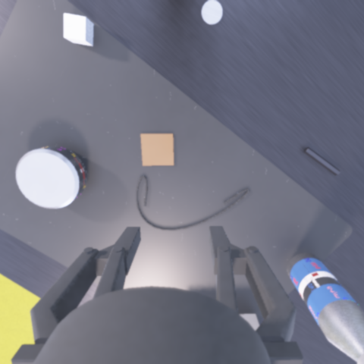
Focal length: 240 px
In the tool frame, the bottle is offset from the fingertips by 18.8 cm to the right, 15.6 cm down and 9.5 cm forward.
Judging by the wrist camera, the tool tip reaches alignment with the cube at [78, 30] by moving up.
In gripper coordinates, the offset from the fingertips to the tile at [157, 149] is 3.7 cm to the left, 2.5 cm up and 20.5 cm forward.
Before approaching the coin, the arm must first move 3.8 cm to the right and 19.5 cm up.
